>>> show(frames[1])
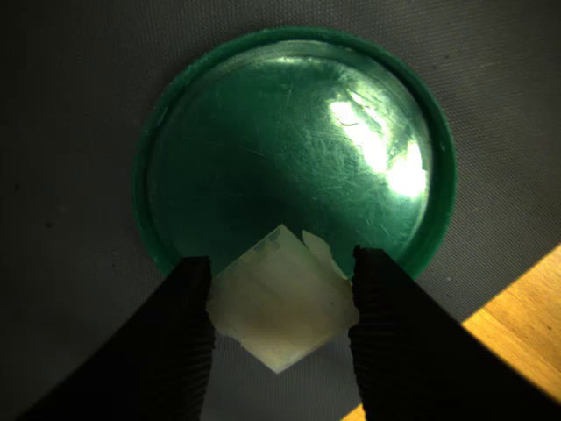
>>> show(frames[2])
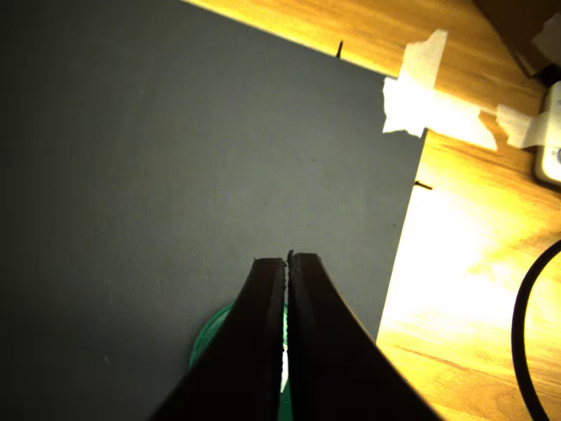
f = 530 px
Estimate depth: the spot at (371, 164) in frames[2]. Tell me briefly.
I'd say 28.4 cm.
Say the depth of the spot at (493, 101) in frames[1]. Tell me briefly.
15.3 cm, roughly.
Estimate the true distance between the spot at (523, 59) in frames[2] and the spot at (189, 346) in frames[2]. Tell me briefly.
approx 23.7 cm
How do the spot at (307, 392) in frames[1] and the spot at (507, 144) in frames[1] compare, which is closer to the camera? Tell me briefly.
That's the spot at (507, 144) in frames[1].
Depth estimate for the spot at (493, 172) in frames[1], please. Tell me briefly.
16.3 cm, roughly.
